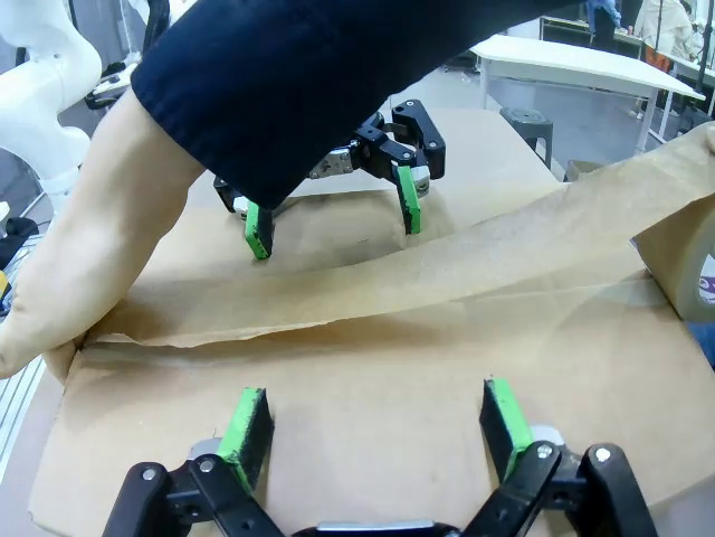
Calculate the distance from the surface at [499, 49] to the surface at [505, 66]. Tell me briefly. About 0.13 m.
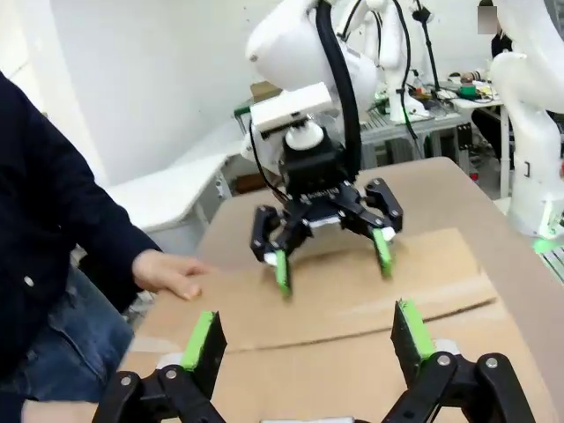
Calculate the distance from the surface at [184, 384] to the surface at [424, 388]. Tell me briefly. About 0.07 m.
